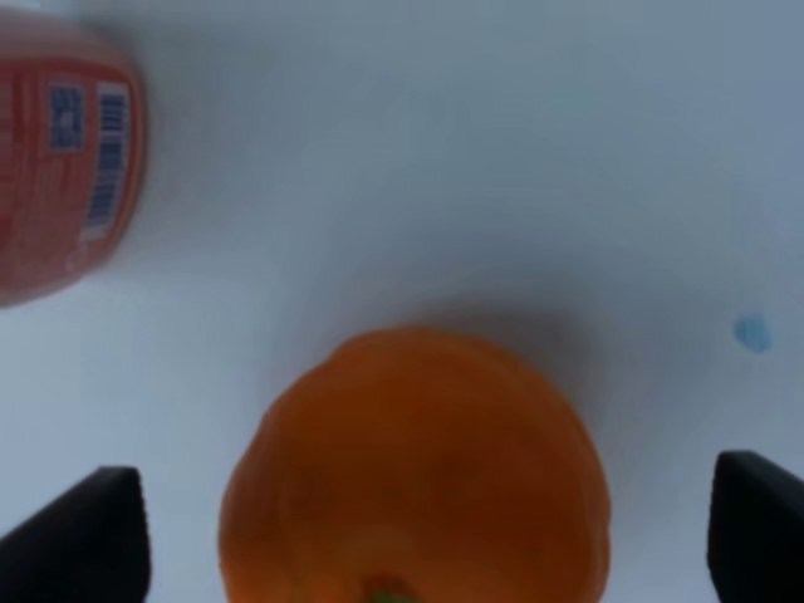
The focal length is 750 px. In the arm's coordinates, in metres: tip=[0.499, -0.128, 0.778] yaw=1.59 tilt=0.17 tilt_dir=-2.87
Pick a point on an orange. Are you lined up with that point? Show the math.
Orange: at (415, 465)
Going straight down, the gripper lands at: (429, 501)
Error right in the picture ≈ -0.003 m
Error up in the picture ≈ 0.004 m
Picture right, in the arm's axes = (cos(yaw), sin(yaw)) = (cos(1.59), sin(1.59)) = (-0.019, 1.000)
Picture up, in the arm's axes = (-sin(yaw), cos(yaw)) = (-1.000, -0.019)
Move = error right × picture right + error up × picture up = -0.003 × (-0.019, 1.000) + 0.004 × (-1.000, -0.019) = (-0.004, -0.003) m
Goal = tip + move = (0.499, -0.128) + (-0.004, -0.003) = (0.495, -0.131) m
Distance to move = √((-0.004)² + (-0.003)²) = 0.005 m
Lined up (within 0.02 m)? 0.005 < 0.02, so yes
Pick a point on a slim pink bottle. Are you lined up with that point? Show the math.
Slim pink bottle: at (63, 151)
Going straight down, the gripper lands at: (429, 501)
Error right in the picture ≈ -0.063 m
Error up in the picture ≈ 0.053 m
Picture right, in the arm's axes = (cos(yaw), sin(yaw)) = (cos(1.59), sin(1.59)) = (-0.019, 1.000)
Picture up, in the arm's axes = (-sin(yaw), cos(yaw)) = (-1.000, -0.019)
Move = error right × picture right + error up × picture up = -0.063 × (-0.019, 1.000) + 0.053 × (-1.000, -0.019) = (-0.052, -0.064) m
Goal = tip + move = (0.499, -0.128) + (-0.052, -0.064) = (0.447, -0.192) m
Distance to move = √((-0.052)² + (-0.064)²) = 0.082 m
Lined up (within 0.02 m)? 0.082 ≥ 0.02, so no
